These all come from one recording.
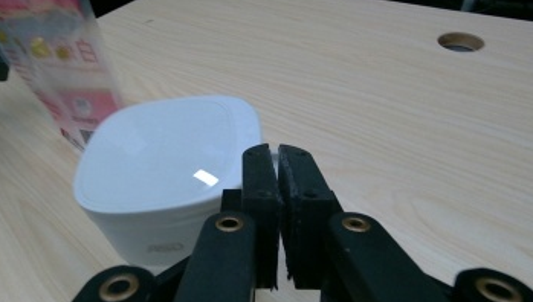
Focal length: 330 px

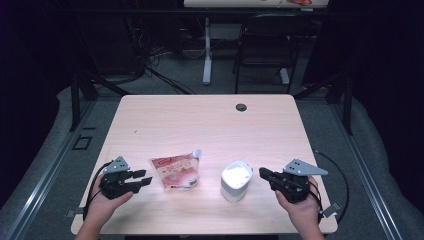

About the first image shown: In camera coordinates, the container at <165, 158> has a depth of 5.9 inches.
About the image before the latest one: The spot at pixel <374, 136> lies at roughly 12.2 inches from the camera.
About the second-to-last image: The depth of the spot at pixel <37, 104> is 15.6 inches.
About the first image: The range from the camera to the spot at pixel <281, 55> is 16.7 inches.
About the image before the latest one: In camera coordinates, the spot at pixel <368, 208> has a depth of 10.1 inches.
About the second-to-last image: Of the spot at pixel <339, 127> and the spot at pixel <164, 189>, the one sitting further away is the spot at pixel <339, 127>.
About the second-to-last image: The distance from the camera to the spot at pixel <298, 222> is 3.1 inches.
